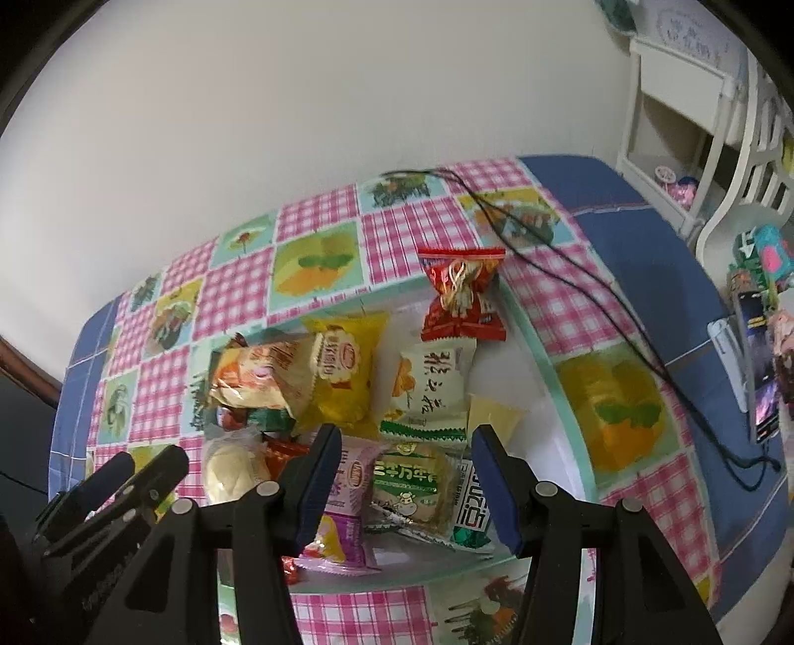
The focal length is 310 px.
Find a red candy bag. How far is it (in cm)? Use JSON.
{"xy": [461, 274], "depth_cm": 22.9}
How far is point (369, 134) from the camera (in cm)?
35.7
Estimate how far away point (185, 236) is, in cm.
41.3
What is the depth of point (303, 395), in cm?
19.8
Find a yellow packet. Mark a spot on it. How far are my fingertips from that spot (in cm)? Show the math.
Where the fingertips would meet: pixel (404, 433), depth: about 12.9 cm
Yellow packet: pixel (340, 399), depth: about 20.6 cm
Forward = object depth - fingertip depth = 20.6 - 12.9 = 7.7 cm
Right of the fingertips: about -4.4 cm
Down from the fingertips: about -0.2 cm
Straight-line distance = sqrt(forward^2 + right^2 + down^2) = sqrt(7.7^2 + (-4.4)^2 + (-0.2)^2) = 8.9 cm
